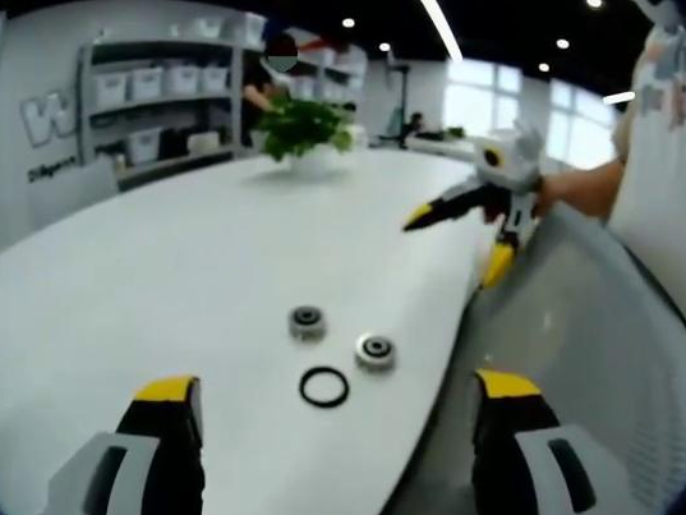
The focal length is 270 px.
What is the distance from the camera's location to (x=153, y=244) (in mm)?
457

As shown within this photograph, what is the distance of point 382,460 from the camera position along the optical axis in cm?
17.3

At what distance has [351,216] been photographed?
0.620 metres

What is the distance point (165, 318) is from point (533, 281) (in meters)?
0.447

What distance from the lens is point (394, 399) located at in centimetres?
22.7

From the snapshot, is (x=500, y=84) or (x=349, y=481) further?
(x=500, y=84)

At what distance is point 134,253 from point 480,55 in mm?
5703

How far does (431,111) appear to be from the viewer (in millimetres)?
4399

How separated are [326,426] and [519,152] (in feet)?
1.092

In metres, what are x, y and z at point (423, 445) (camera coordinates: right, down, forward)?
(0.083, 0.188, 0.217)

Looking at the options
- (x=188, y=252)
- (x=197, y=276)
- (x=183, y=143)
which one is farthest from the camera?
(x=183, y=143)

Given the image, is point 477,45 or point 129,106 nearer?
point 129,106

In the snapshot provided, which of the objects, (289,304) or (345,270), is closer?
(289,304)

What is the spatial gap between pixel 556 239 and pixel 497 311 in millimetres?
115

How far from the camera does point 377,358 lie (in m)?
0.249

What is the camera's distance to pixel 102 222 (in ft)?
1.811

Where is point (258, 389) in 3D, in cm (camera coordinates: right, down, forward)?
(-7.9, 12.6, 22.8)

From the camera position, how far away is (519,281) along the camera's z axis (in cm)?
27.8

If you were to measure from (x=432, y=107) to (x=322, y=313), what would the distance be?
17.260 ft

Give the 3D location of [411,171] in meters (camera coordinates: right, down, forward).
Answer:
(0.312, -0.382, 1.151)

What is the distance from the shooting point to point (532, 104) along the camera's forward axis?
136.30 inches

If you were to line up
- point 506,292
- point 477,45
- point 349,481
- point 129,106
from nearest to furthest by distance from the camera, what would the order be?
point 349,481 < point 506,292 < point 129,106 < point 477,45

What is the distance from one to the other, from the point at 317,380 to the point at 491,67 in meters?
5.624
